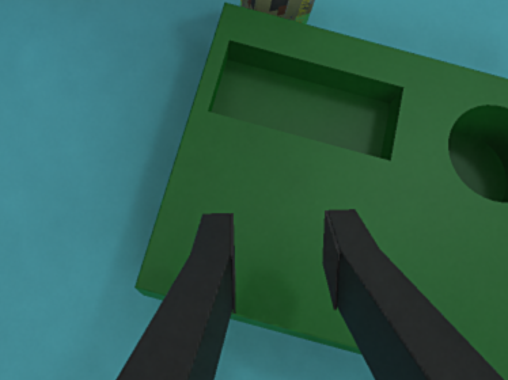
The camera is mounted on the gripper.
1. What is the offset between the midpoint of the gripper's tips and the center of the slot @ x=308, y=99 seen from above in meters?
0.052 metres
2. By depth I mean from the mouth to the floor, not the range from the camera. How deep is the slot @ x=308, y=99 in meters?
0.014 metres
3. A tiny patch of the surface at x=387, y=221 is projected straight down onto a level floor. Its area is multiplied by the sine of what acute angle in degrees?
90°
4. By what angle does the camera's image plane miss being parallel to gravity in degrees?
74°
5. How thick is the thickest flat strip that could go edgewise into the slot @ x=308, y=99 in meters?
0.027 metres
